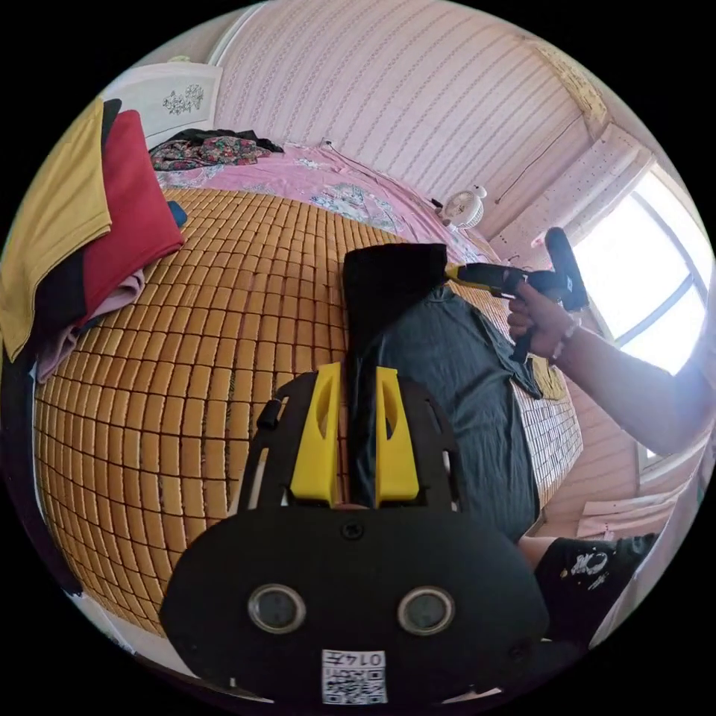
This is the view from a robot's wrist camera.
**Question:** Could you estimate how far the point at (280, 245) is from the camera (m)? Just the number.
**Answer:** 0.373

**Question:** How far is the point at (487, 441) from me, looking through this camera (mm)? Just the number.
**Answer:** 397

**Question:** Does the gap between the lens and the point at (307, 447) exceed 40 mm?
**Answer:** Yes.

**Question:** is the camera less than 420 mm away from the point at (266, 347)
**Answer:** Yes.

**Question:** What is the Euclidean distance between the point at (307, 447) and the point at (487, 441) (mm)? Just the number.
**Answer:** 460

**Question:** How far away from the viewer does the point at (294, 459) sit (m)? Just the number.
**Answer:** 0.070

